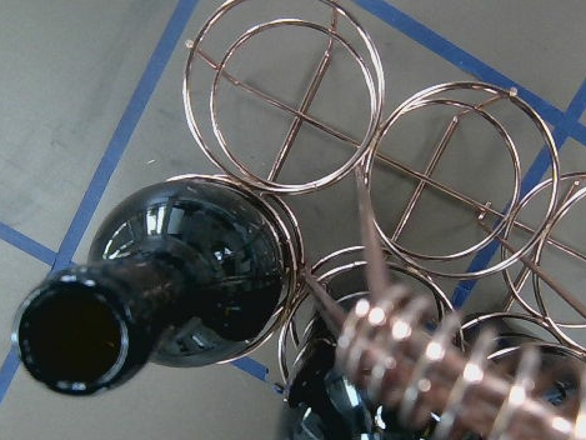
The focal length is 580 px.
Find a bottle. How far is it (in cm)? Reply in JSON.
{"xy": [183, 283], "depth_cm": 16.9}
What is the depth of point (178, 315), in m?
0.159
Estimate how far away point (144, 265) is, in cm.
15.4
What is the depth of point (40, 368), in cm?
12.5
